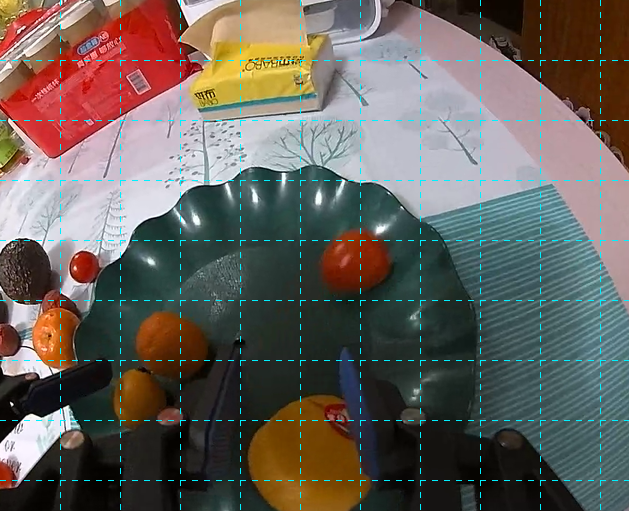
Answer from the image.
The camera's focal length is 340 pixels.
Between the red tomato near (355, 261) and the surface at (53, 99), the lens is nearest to the red tomato near (355, 261).
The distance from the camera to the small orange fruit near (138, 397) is 150 mm.
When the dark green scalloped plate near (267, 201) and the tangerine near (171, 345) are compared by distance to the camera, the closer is the tangerine.
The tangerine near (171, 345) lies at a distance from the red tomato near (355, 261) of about 105 mm.
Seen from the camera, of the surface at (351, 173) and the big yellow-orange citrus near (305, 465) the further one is the surface at (351, 173).
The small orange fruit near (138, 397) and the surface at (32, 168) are 555 mm apart.
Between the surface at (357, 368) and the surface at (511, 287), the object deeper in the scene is the surface at (511, 287).
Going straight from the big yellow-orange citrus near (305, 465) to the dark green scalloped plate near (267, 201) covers 167 mm.
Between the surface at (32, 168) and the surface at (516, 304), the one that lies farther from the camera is the surface at (32, 168).
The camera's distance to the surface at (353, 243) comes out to 171 mm.
